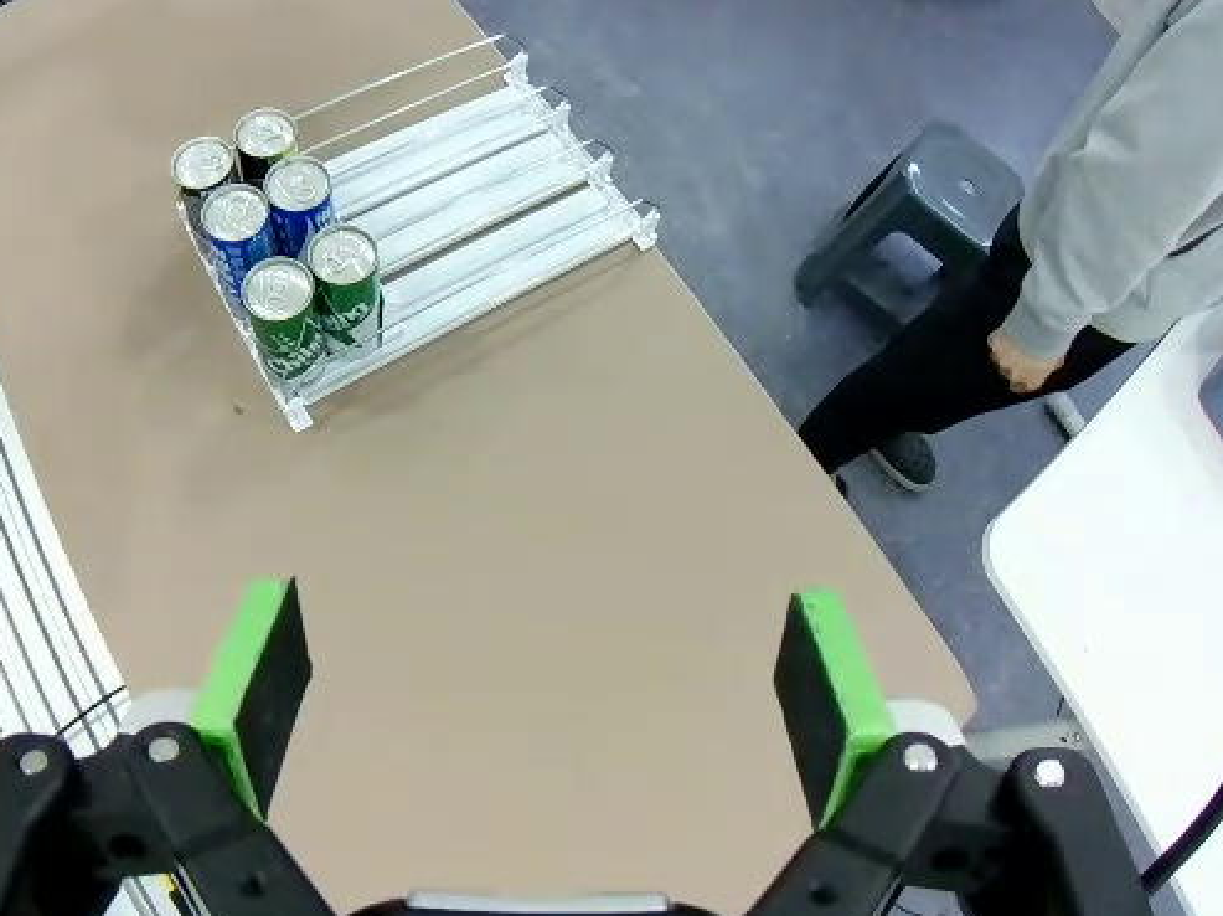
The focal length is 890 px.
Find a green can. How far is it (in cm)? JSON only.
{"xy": [343, 259], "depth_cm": 63.4}
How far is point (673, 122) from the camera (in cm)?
205.8
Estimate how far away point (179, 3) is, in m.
0.91
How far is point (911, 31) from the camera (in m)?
2.35
